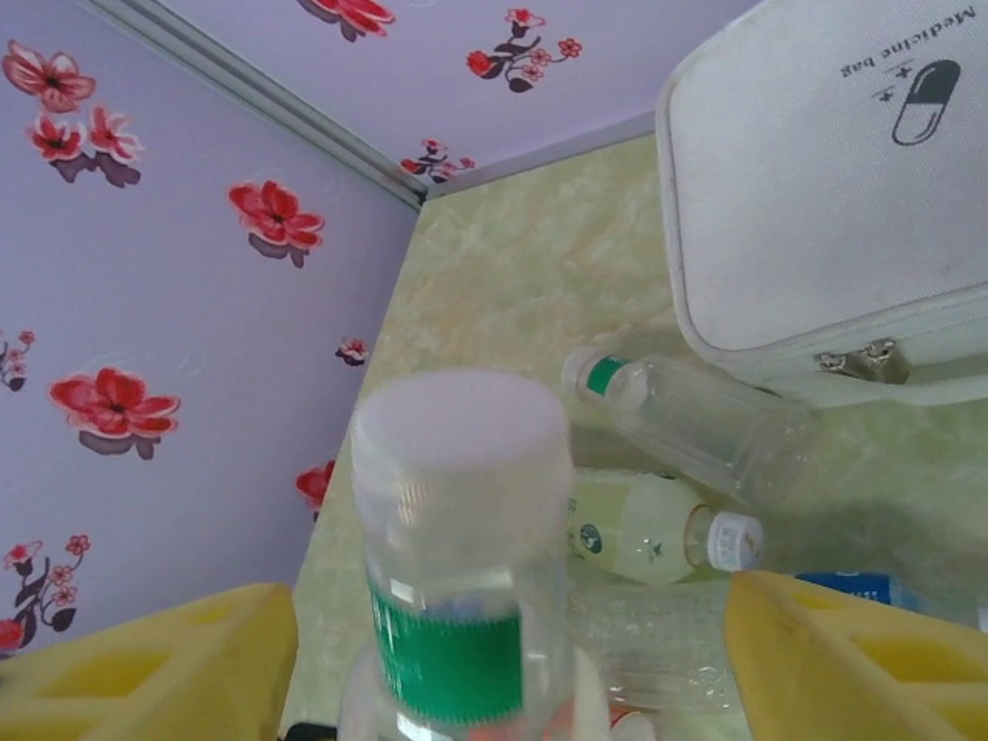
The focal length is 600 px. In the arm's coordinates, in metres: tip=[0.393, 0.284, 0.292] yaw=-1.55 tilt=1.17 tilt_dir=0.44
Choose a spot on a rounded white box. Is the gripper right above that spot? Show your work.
Rounded white box: at (834, 186)
Spot straight below the gripper: (952, 691)
Gap right in the image ≈ 0.047 m, after correcting for the viewing angle (in raw pixels, the point is left of the landing spot)
Gap up in the image ≈ 0.201 m
Image right, in the arm's axes = (cos(yaw), sin(yaw)) = (cos(-1.55), sin(-1.55)) = (0.021, -1.000)
Image up, in the arm's axes = (-sin(yaw), cos(yaw)) = (1.000, 0.021)
Move = gap right × image right + gap up × image up = 0.047 × (0.021, -1.000) + 0.201 × (1.000, 0.021) = (0.202, -0.043) m
Target = tip + move = (0.393, 0.284) + (0.202, -0.043) = (0.595, 0.241) m
Distance to move = √(0.202² + (-0.043)²) = 0.207 m
Lined up (within 0.02 m)? 0.207 ≥ 0.02, so no
